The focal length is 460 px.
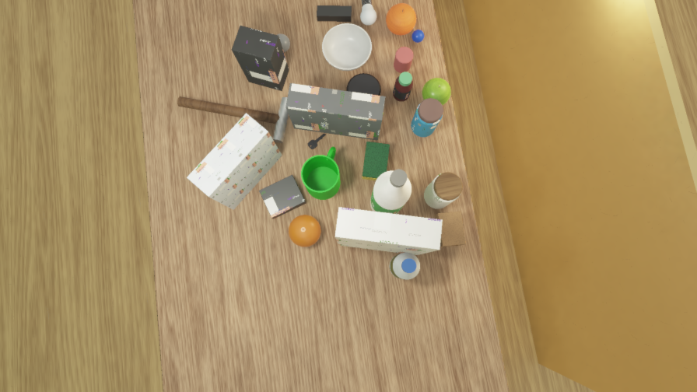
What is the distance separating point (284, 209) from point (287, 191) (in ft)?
0.14

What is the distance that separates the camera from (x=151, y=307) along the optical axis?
1.66 m

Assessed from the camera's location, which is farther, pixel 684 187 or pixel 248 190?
pixel 248 190

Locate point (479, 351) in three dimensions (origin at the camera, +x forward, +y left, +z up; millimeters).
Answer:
(1051, -302, -358)

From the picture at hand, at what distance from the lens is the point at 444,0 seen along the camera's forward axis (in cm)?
185.0

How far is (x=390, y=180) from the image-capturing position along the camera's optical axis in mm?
810

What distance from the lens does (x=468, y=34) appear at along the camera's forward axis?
5.989ft

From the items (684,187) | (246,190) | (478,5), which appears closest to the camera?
(684,187)

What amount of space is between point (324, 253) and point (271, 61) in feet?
1.49

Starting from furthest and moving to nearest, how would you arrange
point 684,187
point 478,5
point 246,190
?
1. point 478,5
2. point 246,190
3. point 684,187

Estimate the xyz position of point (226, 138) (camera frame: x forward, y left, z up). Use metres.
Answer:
(0.928, 0.248, 0.116)

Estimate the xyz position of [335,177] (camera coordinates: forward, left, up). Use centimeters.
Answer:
(111.4, 3.1, 4.5)

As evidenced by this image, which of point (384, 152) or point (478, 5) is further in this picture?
point (478, 5)

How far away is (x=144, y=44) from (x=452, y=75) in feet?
3.70

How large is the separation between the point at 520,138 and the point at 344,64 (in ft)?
2.23

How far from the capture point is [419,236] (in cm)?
81.5

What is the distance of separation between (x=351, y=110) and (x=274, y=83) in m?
0.25

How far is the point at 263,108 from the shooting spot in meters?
1.15

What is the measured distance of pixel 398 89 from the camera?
1084 mm

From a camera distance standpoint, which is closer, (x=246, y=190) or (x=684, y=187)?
(x=684, y=187)

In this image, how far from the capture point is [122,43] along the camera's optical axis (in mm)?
1823

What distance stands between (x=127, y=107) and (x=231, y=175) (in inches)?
43.15

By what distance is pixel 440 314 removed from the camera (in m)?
1.06
